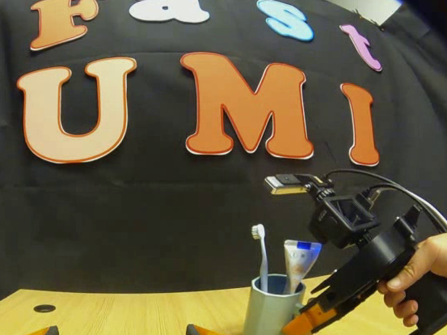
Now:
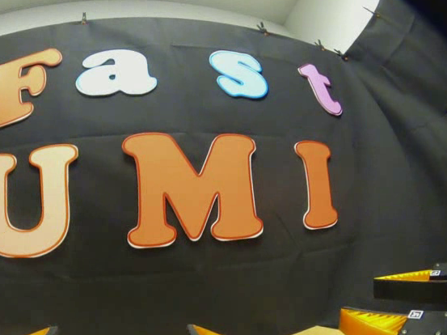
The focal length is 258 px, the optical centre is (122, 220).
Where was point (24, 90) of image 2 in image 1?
[76, 16]
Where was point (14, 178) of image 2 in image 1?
[68, 88]
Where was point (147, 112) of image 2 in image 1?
[201, 38]
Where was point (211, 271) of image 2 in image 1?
[264, 186]
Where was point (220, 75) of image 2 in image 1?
[268, 17]
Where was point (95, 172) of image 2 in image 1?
[153, 83]
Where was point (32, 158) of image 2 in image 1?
[88, 69]
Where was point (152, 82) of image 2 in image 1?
[204, 14]
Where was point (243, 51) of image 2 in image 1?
[288, 3]
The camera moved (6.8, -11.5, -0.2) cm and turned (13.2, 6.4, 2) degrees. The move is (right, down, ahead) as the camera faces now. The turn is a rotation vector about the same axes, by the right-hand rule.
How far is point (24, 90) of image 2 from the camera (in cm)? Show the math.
Same point in image 1: (76, 16)
Lens distortion: too large to triangulate
Estimated depth: about 69.0 cm
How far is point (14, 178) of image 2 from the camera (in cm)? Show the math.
Same point in image 1: (68, 88)
Lens distortion: too large to triangulate
Estimated depth: about 64.7 cm
